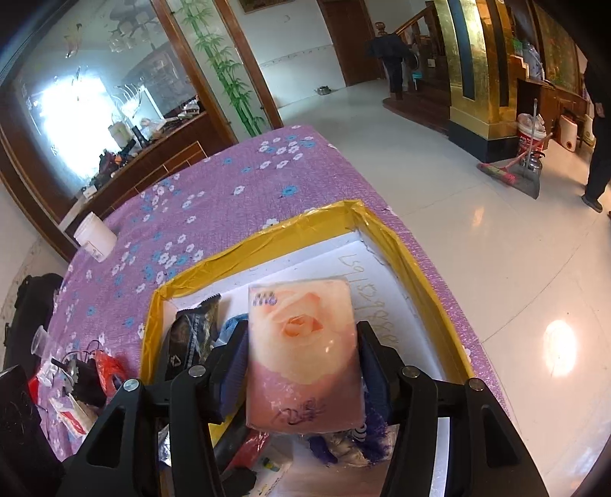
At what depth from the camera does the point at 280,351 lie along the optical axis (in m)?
0.098

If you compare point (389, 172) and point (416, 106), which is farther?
point (416, 106)

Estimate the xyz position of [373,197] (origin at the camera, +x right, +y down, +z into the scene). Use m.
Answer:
(0.085, -0.079, 0.261)

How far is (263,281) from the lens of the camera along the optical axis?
8.60 inches

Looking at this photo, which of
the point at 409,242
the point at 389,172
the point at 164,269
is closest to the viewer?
the point at 409,242

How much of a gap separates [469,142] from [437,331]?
2037 millimetres

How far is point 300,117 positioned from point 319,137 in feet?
10.090

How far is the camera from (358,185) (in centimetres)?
28.2

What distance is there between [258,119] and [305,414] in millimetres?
1316

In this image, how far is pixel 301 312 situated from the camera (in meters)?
0.107

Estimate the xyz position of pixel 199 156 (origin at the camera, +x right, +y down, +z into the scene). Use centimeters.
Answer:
(-49.6, -52.2, 98.0)

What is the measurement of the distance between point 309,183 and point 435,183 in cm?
140.3

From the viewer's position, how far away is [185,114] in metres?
0.846

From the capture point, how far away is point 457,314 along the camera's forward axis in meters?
0.149

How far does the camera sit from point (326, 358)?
3.77 inches

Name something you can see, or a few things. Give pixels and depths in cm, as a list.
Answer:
- rose-print tissue pack [303, 353]: 9.7 cm
- white box floor [366, 283]: 18.4 cm

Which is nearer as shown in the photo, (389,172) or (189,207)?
(189,207)

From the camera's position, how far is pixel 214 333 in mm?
191
